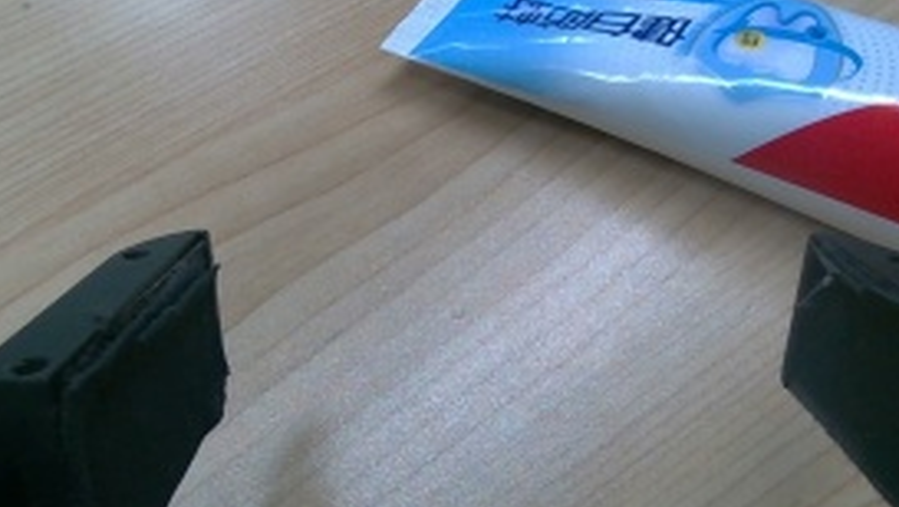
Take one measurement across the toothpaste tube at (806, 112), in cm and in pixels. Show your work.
Physical size ≈ 3.7 cm
Opposite edges: (772, 197), (846, 14)
Apparent size = sqrt((846 - 772)^2 + (197 - 14)^2) = 197 px
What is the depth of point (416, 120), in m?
0.16
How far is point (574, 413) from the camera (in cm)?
12.9
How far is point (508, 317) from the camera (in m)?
0.14
